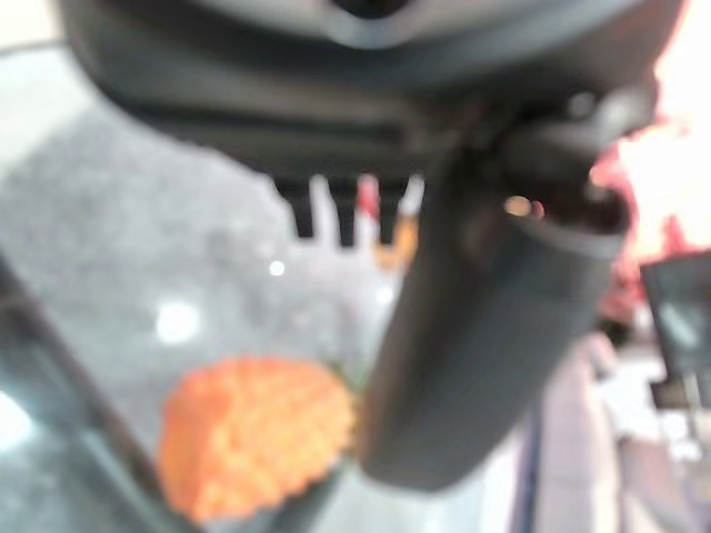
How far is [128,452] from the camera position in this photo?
0.194 m

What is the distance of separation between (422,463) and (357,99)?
81mm

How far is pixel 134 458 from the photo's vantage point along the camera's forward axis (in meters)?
0.195

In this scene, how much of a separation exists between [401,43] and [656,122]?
0.052m

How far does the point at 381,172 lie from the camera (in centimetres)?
7.6

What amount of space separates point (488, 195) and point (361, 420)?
0.069 m

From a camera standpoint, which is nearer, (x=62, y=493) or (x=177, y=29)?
(x=177, y=29)

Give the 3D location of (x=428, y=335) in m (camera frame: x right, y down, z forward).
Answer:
(0.011, 0.011, 0.065)

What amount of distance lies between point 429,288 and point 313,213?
0.096 m

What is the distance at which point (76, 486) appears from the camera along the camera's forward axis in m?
0.176

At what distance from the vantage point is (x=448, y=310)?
2.37 inches

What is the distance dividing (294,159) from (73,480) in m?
0.220

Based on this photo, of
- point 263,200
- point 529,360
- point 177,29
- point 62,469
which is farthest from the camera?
point 263,200

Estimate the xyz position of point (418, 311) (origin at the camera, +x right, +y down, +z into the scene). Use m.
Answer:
(0.009, 0.006, 0.067)

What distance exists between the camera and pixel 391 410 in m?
0.079

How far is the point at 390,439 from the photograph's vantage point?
8.3 cm

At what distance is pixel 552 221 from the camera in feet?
0.181

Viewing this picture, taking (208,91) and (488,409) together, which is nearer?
(208,91)

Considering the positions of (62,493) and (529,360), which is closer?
(529,360)

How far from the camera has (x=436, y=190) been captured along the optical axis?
62 mm

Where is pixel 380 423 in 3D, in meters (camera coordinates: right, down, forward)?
(0.002, 0.036, 0.084)

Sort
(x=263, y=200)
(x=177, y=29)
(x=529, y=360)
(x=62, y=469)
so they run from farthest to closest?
(x=263, y=200) → (x=62, y=469) → (x=529, y=360) → (x=177, y=29)

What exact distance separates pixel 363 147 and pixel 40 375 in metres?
0.221
